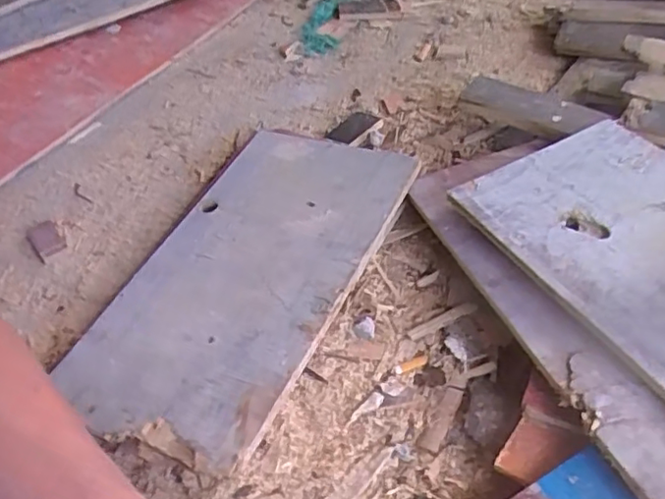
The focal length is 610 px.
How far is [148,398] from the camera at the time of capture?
572 millimetres

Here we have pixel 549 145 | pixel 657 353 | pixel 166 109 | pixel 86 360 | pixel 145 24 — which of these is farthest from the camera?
pixel 145 24

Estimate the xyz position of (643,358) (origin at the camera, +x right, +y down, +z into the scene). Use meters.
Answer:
(0.261, 0.091, 0.510)

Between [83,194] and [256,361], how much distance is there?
1.395 ft

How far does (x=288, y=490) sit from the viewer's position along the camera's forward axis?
545 mm

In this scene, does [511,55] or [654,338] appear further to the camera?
[511,55]

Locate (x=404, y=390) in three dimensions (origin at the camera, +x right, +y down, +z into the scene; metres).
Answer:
(0.070, 0.139, 0.599)

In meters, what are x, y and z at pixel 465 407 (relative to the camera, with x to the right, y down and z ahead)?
(0.125, 0.148, 0.573)

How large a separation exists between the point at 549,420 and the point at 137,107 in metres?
0.750

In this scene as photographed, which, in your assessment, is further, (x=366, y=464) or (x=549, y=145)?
(x=549, y=145)

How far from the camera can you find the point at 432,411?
1.904 ft

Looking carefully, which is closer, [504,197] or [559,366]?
[559,366]

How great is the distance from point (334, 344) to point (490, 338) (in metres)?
0.162

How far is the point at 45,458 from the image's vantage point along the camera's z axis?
1.099 feet

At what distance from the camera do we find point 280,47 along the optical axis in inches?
41.46

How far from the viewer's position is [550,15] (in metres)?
1.013

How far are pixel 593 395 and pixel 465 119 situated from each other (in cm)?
48.5

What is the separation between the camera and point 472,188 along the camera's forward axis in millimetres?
683

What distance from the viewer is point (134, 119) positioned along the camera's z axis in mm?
934

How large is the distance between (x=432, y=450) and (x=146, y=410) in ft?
0.869

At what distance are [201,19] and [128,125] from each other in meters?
0.274

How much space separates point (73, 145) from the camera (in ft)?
2.987

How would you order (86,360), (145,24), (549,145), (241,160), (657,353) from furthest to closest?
(145,24) → (241,160) → (549,145) → (86,360) → (657,353)
